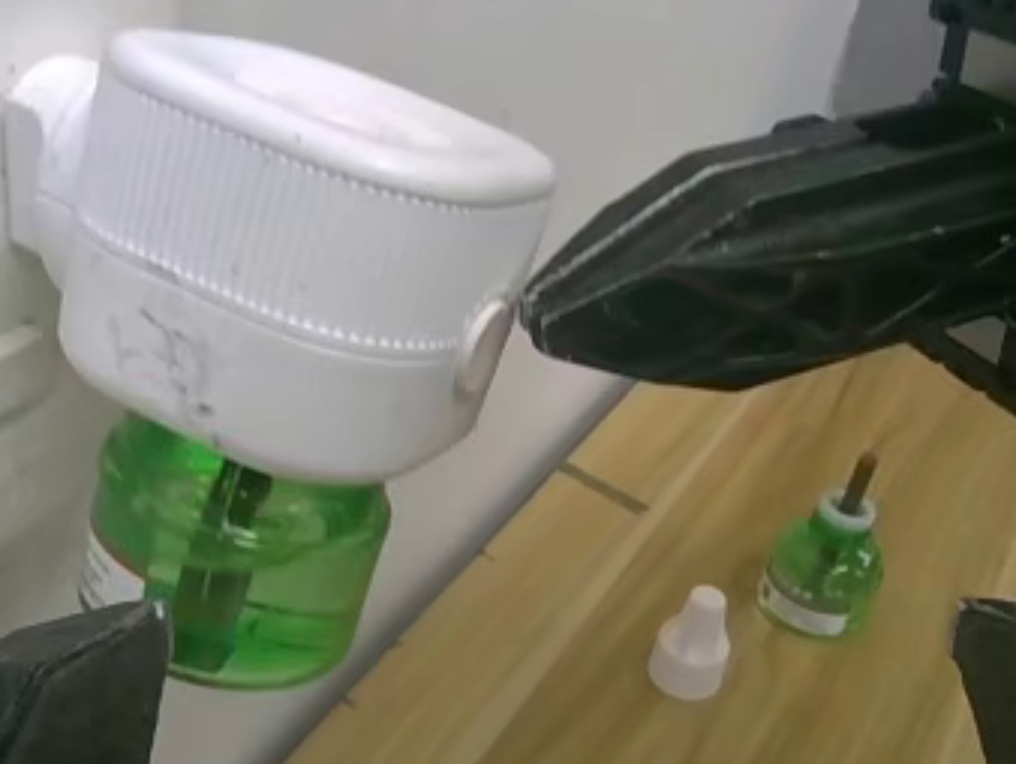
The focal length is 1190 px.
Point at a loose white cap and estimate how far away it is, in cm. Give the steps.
Pixel: (695, 648)
Opposite edges: (688, 597), (688, 699)
Size in the image = 699 − 597 = 102 px
True size ≈ 3.8 cm
Depth = focal length × true size / size in the image = 1190 × 3.8 / 102 = 44.3 cm
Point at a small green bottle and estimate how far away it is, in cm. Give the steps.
Pixel: (828, 566)
Opposite edges: (803, 517), (877, 592)
Size in the image = √((877 − 803)² + (592 − 517)²) = 105 px
True size ≈ 4.1 cm
Depth = focal length × true size / size in the image = 1190 × 4.1 / 105 = 46.5 cm
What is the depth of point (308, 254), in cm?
13.1
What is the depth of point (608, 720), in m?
0.419
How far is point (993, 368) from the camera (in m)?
0.164
